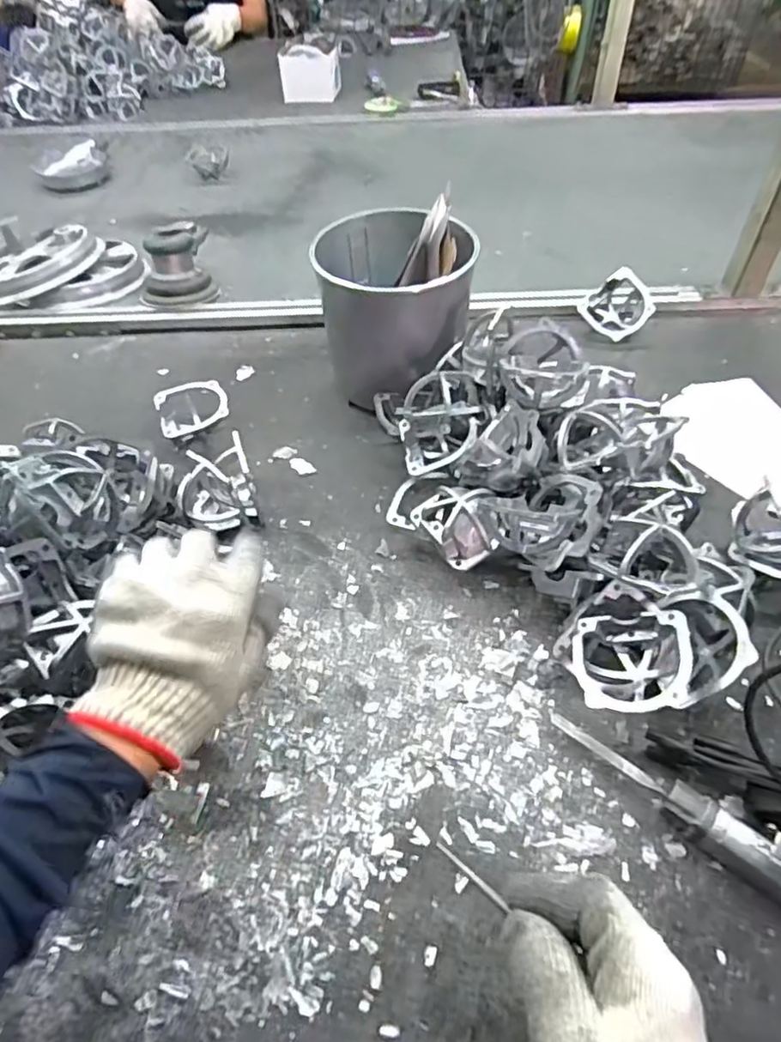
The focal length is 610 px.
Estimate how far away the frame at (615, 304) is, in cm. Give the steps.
Edge pixels: (593, 330), (645, 285)
Real size ≈ 9.5 cm
Size in pixels = √((645 - 593)² + (330 - 285)²) = 69 px
Distance = focal length · real size / size in pixels = 610 · 9.5 / 69 = 84.0 cm
